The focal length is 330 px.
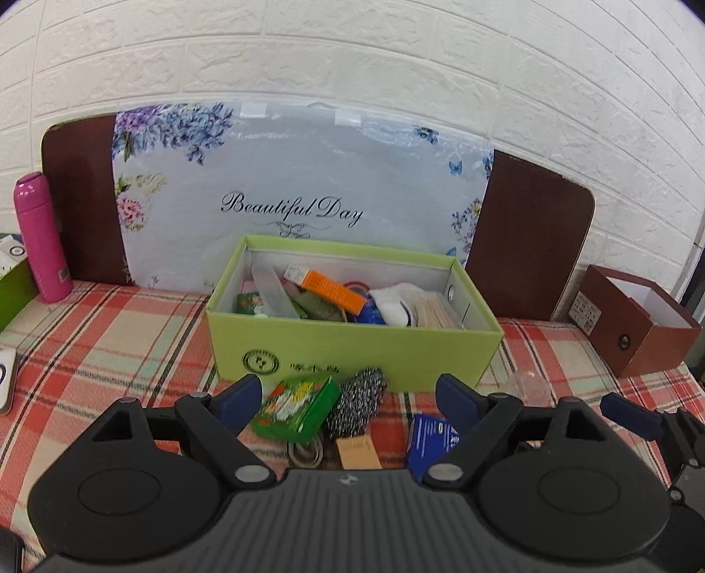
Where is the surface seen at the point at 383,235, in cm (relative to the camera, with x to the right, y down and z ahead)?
(4.4, -7.8, 39.9)

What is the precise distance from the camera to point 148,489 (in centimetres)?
4.8

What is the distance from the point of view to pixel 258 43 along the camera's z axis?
28.2cm

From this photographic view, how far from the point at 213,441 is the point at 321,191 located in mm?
335

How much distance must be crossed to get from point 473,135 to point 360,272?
0.763ft

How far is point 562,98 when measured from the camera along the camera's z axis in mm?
321

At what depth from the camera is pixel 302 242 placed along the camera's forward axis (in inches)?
15.45

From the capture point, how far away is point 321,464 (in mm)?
240

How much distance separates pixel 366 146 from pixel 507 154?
184 mm

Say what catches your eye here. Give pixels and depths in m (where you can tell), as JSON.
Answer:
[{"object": "blue packet", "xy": [430, 441], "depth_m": 0.262}, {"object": "tan card", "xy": [358, 452], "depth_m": 0.242}, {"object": "pink bottle", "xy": [40, 238]}, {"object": "brown open box", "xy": [635, 322]}, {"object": "light green box", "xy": [353, 353], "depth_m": 0.287}, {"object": "green packet", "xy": [298, 410], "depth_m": 0.245}]

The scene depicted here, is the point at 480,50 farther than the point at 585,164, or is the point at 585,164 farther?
the point at 585,164

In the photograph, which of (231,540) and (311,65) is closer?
(231,540)

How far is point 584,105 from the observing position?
0.322 meters

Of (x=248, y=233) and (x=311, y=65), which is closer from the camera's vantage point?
(x=311, y=65)

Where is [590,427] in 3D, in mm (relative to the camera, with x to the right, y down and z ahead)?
(65, 35, 65)

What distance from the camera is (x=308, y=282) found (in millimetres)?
304

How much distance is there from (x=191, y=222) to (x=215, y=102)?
6.02 inches

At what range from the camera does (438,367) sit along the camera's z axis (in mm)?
307
